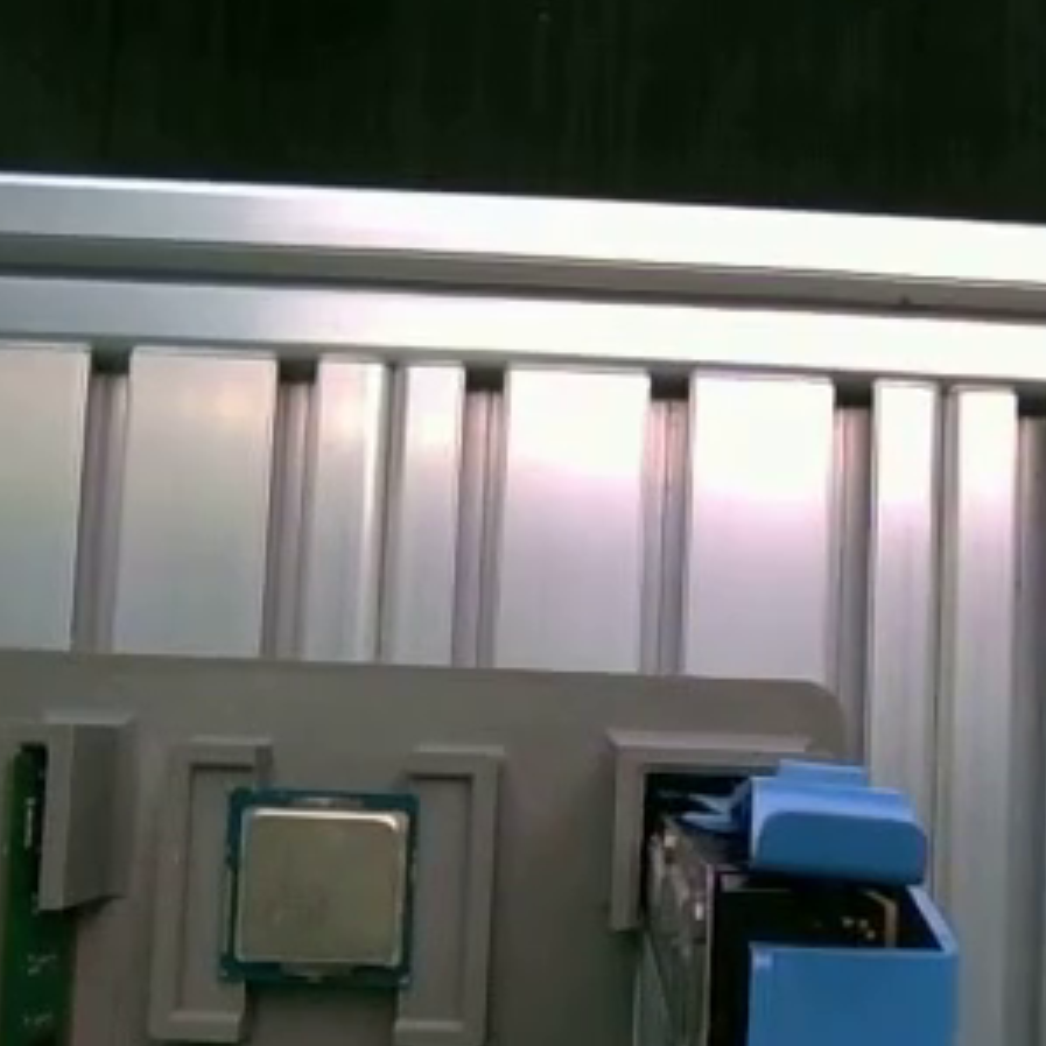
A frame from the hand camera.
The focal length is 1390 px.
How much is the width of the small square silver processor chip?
32 mm
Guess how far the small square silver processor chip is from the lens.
262 mm
